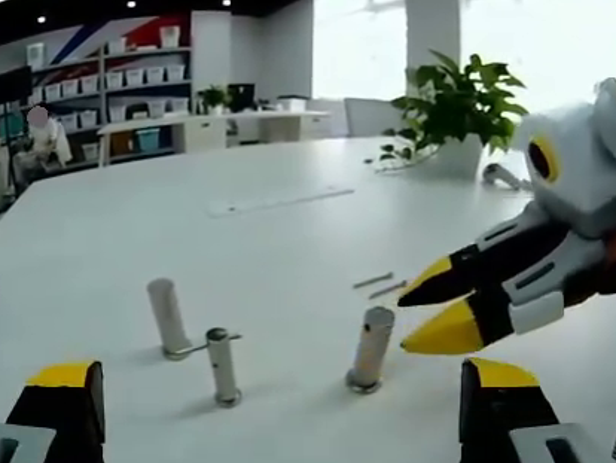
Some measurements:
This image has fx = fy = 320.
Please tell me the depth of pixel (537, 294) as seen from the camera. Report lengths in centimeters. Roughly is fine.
Approximately 13 centimeters
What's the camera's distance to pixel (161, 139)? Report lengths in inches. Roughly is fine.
Approximately 166 inches
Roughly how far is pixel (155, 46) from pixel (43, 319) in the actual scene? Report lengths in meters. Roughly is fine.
Approximately 5.16 meters
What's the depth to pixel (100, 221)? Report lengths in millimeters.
Approximately 455 millimeters
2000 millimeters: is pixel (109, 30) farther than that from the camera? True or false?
True
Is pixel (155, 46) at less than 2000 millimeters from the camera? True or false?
False
